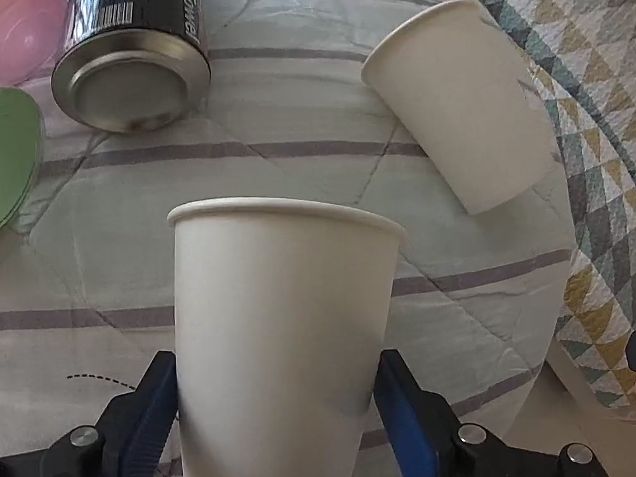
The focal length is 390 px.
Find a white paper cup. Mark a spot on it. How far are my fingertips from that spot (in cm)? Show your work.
Where the fingertips would meet: at (273, 359), depth ≈ 13.1 cm
White paper cup: at (281, 288), depth ≈ 8.6 cm
Ahead = object depth - fingertip depth = 8.6 - 13.1 = -4.5 cm
Right of the fingertips ≈ 0.2 cm
Down from the fingertips ≈ -2.8 cm
Distance = sqrt(ahead^2 + right^2 + down^2) = sqrt((-4.5)^2 + 0.2^2 + (-2.8)^2) = 5.3 cm
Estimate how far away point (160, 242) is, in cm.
15.2
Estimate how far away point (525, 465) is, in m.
0.064
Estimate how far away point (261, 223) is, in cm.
8.6
